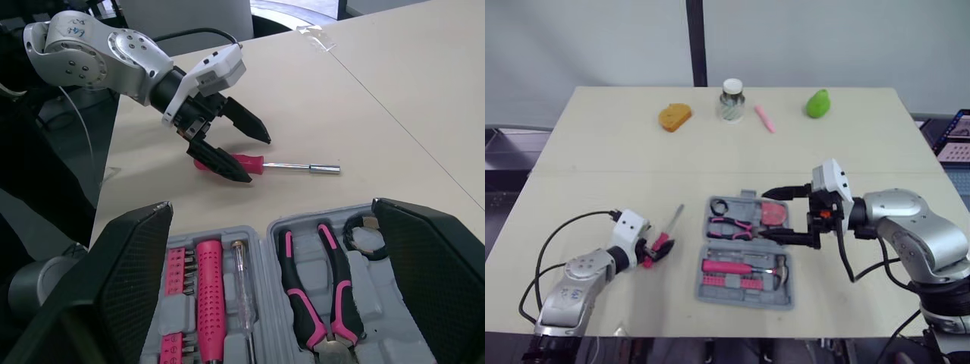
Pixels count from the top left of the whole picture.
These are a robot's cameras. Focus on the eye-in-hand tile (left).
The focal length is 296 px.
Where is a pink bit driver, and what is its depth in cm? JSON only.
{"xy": [208, 292], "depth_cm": 24.0}
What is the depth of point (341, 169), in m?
0.354
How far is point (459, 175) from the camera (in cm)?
32.3
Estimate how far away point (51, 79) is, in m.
0.291
